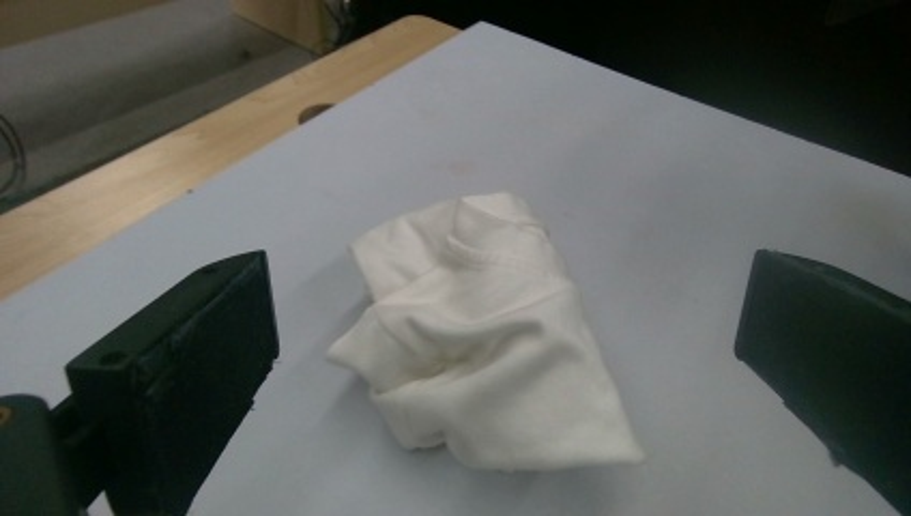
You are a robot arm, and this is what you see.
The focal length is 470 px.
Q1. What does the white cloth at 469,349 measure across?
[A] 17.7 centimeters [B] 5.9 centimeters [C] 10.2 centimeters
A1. [C]

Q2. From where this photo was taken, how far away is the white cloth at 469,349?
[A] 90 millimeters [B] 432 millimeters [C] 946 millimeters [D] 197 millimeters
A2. [D]

